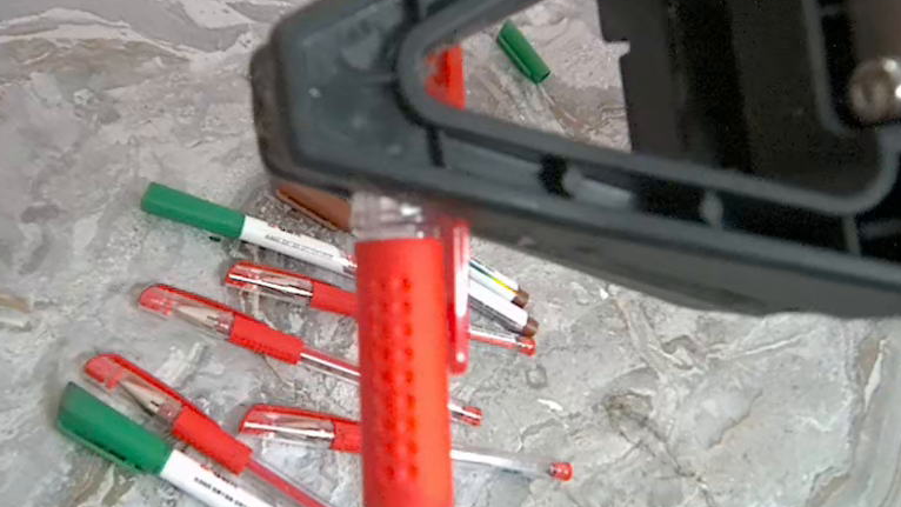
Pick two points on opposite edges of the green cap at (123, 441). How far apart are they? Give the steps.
Physical span ≈ 4.0 cm
Edge pixels: (60, 401), (163, 467)
Apparent span = sqrt((163 - 60)^2 + (467 - 401)^2) = 122 px
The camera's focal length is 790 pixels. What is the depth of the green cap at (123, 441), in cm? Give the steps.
Depth = focal length * physical span / apparent span = 790 * 4.0 / 122 = 25.9 cm
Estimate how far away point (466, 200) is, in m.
0.091
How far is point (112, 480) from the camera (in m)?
0.274
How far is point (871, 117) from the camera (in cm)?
9.6
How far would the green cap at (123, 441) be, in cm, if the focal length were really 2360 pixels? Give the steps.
Depth = focal length * physical span / apparent span = 2360 * 4.0 / 122 = 77.4 cm
